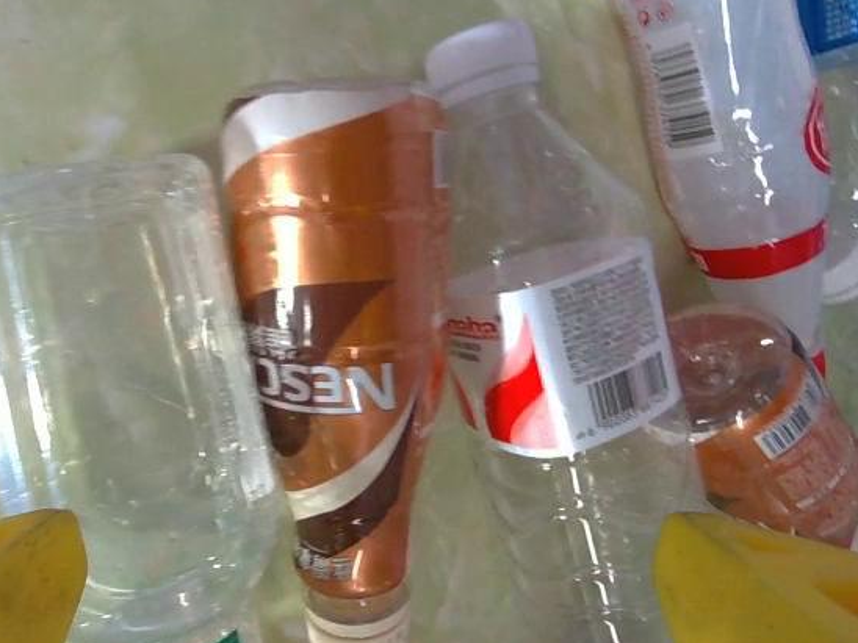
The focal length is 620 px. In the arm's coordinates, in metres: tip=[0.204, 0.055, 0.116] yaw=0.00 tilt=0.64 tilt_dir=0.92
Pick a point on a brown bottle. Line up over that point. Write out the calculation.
Brown bottle: pixel (335, 360)
Where the gripper would land: (262, 425)
Offset right in the picture ≈ 0.013 m
Offset up in the picture ≈ 0.017 m
Picture right, in the arm's axes = (cos(yaw), sin(yaw)) = (cos(0.00), sin(0.00)) = (1.000, 0.000)
Picture up, in the arm's axes = (-sin(yaw), cos(yaw)) = (0.000, 1.000)
Move = offset right × picture right + offset up × picture up = 0.013 × (1.000, 0.000) + 0.017 × (0.000, 1.000) = (0.013, 0.017) m
Goal = tip + move = (0.204, 0.055) + (0.013, 0.017) = (0.217, 0.072) m
Length of the move = √(0.013² + 0.017²) = 0.021 m
Lined up already (within 0.02 m)? 0.021 ≥ 0.02, so no
